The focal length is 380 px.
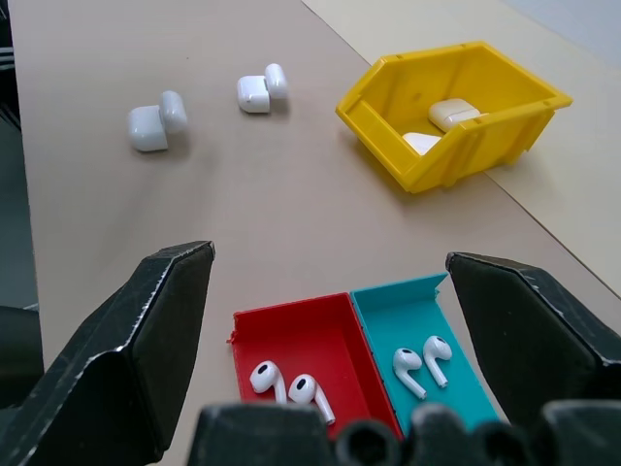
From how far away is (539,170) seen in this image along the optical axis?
37.0cm

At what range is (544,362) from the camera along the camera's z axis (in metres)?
0.065

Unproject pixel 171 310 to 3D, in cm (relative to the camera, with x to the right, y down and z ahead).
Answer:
(-2.4, 1.4, 6.9)

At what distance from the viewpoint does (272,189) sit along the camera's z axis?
31.3 cm

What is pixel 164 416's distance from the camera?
0.215ft

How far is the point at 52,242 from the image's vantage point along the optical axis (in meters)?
0.258

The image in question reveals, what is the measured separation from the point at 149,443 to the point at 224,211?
9.32 inches

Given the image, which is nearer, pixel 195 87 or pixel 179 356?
pixel 179 356

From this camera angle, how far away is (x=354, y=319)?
217 millimetres

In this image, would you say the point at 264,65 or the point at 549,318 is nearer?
the point at 549,318

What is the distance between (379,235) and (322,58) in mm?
271

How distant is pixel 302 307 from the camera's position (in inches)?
8.58

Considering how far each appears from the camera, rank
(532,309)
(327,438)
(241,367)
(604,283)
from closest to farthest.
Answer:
1. (327,438)
2. (532,309)
3. (241,367)
4. (604,283)

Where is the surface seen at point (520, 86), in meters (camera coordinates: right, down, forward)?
(0.203, -0.137, 0.357)

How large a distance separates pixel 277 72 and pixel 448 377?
307 mm

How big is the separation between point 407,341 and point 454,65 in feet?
0.933

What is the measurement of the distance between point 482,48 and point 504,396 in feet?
1.293

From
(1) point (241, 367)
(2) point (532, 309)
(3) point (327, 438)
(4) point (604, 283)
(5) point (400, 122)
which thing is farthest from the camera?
(5) point (400, 122)

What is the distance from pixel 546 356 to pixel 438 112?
36.2cm

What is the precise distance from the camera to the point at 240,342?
226 millimetres

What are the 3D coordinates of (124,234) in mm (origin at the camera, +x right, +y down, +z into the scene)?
(-127, 1, 269)

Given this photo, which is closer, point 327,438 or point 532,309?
point 327,438

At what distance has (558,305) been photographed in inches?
2.56
